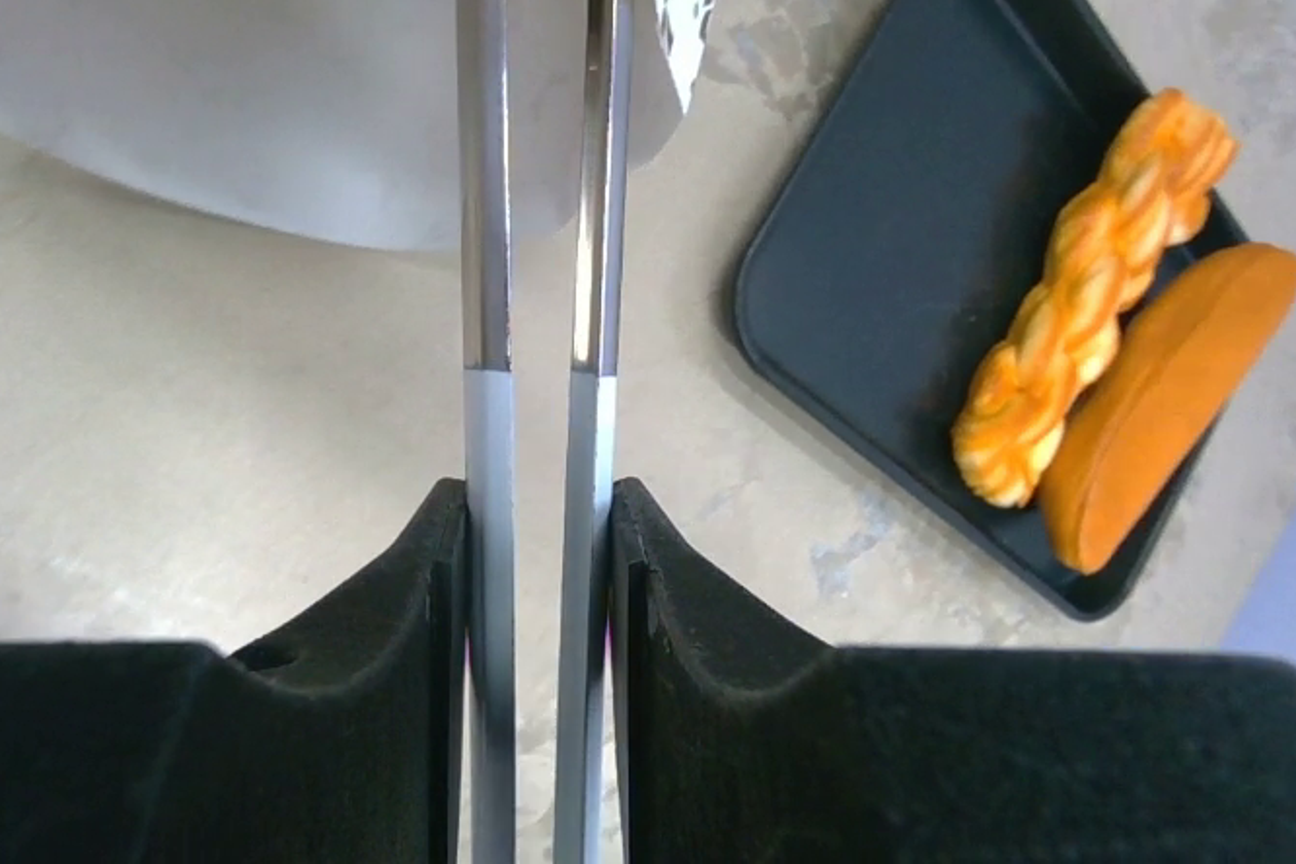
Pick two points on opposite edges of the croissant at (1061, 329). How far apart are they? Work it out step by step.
Real span ≈ 21.6 cm
Edges: (965, 482), (1202, 107)
Span in pixels = √((1202 - 965)² + (482 - 107)²) = 444 px
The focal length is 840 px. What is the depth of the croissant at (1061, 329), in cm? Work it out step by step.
Depth = focal length × real span / span in pixels = 840 × 21.6 / 444 = 40.9 cm
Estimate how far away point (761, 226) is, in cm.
34.0
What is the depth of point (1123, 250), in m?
0.414
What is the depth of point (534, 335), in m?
0.328
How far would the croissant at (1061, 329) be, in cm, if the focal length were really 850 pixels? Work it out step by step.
Depth = focal length × real span / span in pixels = 850 × 21.6 / 444 = 41.4 cm
